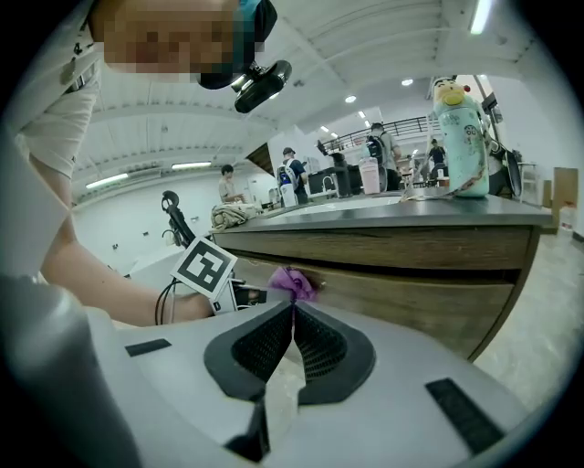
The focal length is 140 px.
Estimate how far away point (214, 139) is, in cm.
301.6
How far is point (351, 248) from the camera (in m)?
0.178
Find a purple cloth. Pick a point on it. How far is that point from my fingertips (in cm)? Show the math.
Where the fingertips would meet: pixel (284, 298), depth ≈ 10.7 cm
Purple cloth: pixel (288, 278), depth ≈ 23.6 cm
Forward = object depth − fingertip depth = 23.6 − 10.7 = 12.9 cm
Right of the fingertips ≈ 0.0 cm
Down from the fingertips ≈ 2.5 cm
Straight-line distance = √(forward² + right² + down²) = √(12.9² + 0.0² + 2.5²) = 13.1 cm
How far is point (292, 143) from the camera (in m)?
3.031
